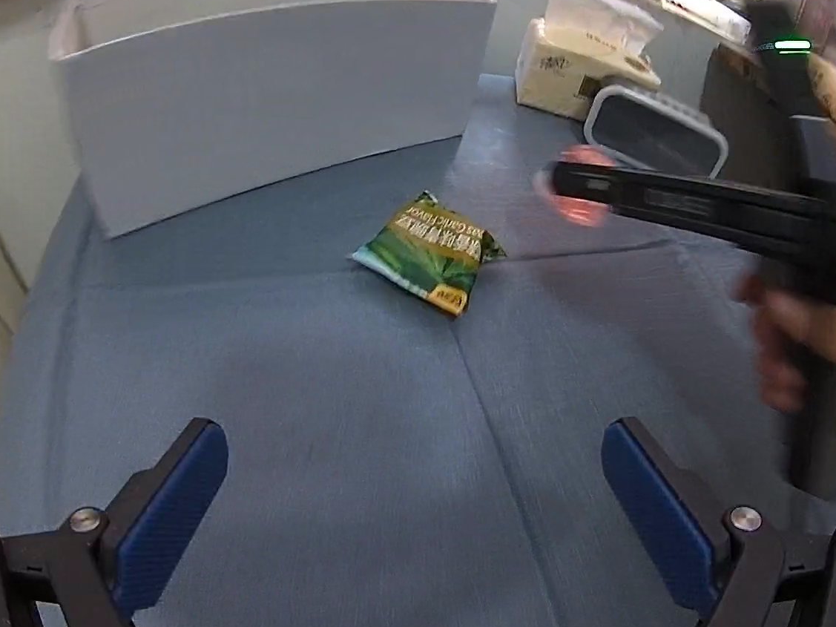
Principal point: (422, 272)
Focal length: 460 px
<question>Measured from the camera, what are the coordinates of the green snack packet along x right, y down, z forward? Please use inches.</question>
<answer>(0.3, -0.8, 9.8)</answer>
